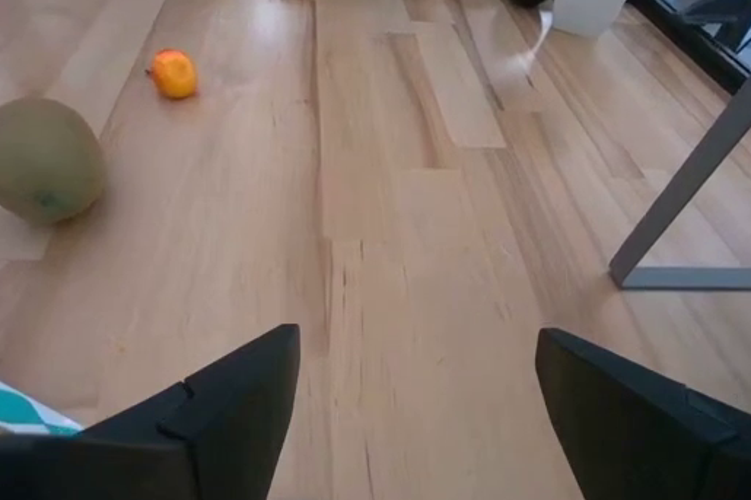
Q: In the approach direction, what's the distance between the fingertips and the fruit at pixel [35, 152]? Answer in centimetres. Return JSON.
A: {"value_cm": 12.6}
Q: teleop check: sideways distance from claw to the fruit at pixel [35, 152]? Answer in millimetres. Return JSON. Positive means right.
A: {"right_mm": -172}
